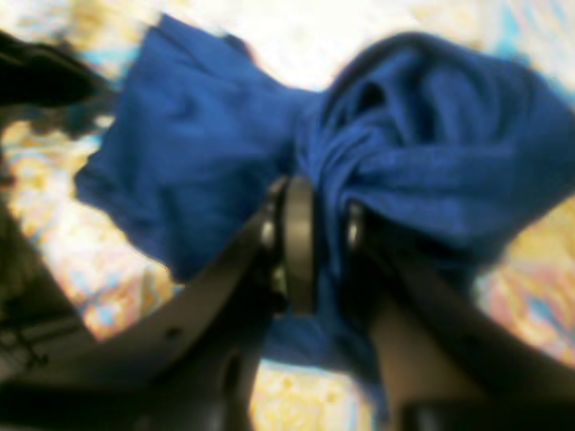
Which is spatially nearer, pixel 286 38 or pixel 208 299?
pixel 208 299

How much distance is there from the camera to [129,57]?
0.975 feet

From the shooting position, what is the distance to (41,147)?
330 millimetres

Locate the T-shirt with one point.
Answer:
(193,149)

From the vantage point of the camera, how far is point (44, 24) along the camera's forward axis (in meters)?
0.328

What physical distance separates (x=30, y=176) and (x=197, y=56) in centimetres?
21.7

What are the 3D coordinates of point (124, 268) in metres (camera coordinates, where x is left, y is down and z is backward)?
(0.138, 0.045, -0.296)

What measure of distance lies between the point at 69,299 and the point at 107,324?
1.89 inches

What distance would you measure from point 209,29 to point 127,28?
8.3cm

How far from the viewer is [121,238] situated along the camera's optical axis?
11.75 inches

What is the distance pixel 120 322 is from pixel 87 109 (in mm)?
192

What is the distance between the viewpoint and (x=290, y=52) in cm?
24.6

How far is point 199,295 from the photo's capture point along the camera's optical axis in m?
0.072

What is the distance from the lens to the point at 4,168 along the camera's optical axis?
1.129 feet

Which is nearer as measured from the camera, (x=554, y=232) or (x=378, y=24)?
(x=554, y=232)

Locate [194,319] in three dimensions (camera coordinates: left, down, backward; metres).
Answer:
(0.017, 0.019, -0.063)

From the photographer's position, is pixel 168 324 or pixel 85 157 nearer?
pixel 168 324

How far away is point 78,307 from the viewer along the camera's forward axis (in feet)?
1.017
